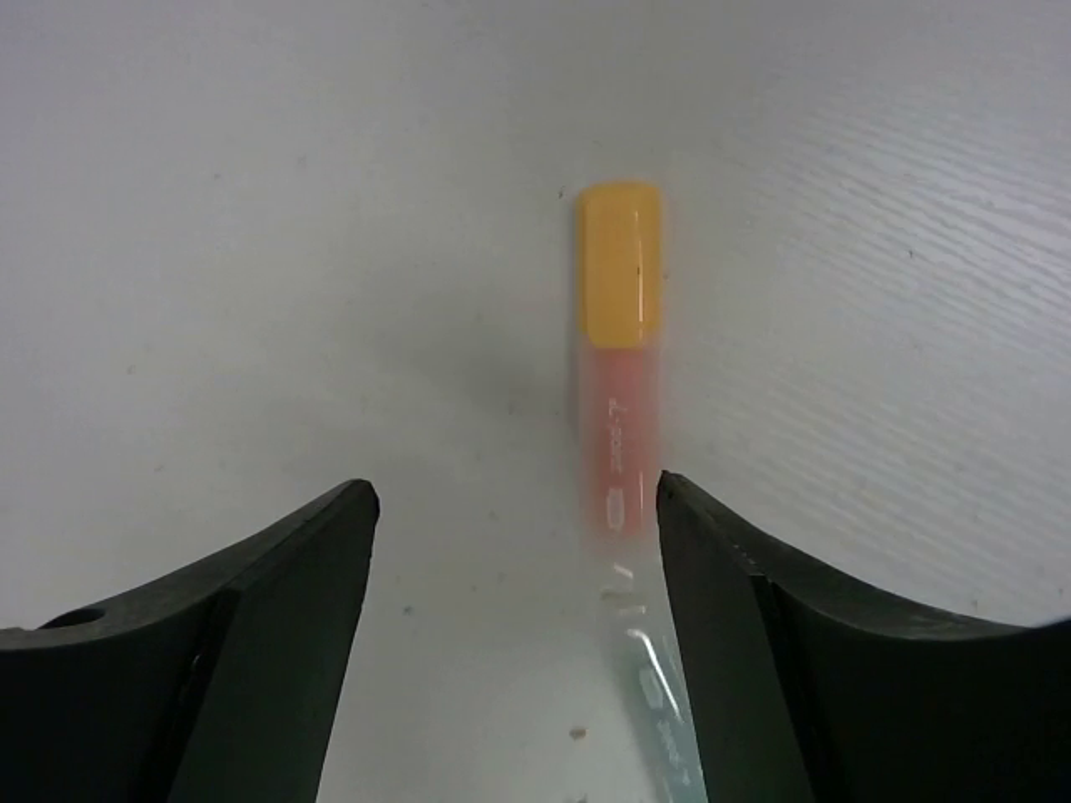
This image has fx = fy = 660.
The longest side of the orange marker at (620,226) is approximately 107mm.
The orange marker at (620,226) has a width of 22mm.
